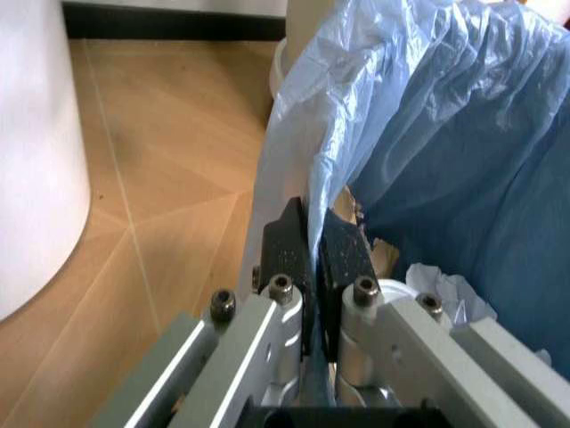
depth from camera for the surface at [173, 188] Roughly 52.5 cm.
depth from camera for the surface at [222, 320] Roughly 9.2 cm.
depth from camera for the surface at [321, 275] Roughly 10.3 cm.
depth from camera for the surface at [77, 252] Roughly 41.6 cm.
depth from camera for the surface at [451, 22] Roughly 14.6 cm.
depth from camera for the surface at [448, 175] Roughly 21.5 cm.
